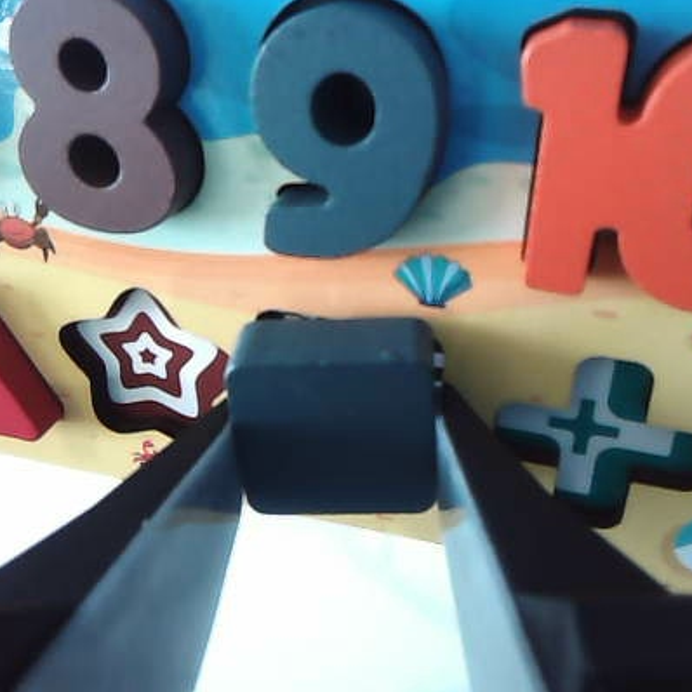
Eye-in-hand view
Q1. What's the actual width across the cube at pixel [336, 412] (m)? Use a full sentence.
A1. To grasp the cube at pixel [336, 412], the gripper must open about 0.03 meters.

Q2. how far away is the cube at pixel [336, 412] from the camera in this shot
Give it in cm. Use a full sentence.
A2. The cube at pixel [336, 412] has a depth from the camera of 11 centimeters.

